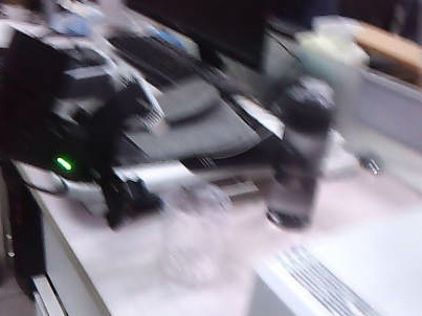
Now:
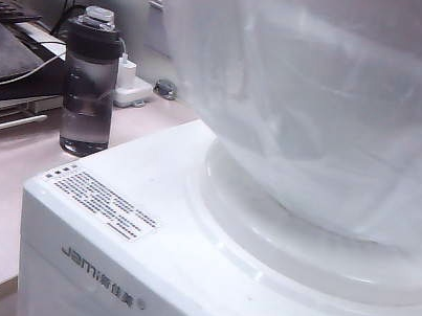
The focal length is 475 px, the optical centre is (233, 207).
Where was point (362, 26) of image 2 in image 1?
out of view
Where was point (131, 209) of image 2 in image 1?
[373, 315]
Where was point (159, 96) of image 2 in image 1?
[365, 171]
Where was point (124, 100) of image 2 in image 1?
[328, 173]
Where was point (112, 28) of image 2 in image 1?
[331, 105]
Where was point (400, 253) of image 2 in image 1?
out of view
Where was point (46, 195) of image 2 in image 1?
[282, 287]
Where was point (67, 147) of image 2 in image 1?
[274, 219]
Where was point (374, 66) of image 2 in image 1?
out of view
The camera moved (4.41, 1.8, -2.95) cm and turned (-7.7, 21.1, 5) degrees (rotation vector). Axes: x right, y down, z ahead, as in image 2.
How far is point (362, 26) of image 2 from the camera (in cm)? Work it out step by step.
In image 1: out of view, so can't triangulate
Estimated depth ≈ 17.4 cm
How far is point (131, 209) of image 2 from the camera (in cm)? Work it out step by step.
In image 1: (373, 315)
Lens distortion: small
Without the rotation = (373, 315) rotated by (7.7, -21.1, -5) degrees = (199, 242)
Parallax in x = 199 − 131 = 68 px
Pixels from centre = 199 − 233 = -34 px
Depth = (focal length × move right − pixels from centre × move ahead) ÷ parallax = (475 × 4.41 − (-34) × (-2.95)) ÷ 68 = (2094.75 − 100.3) ÷ 68 = 1994.45 ÷ 68 = 29.3 cm
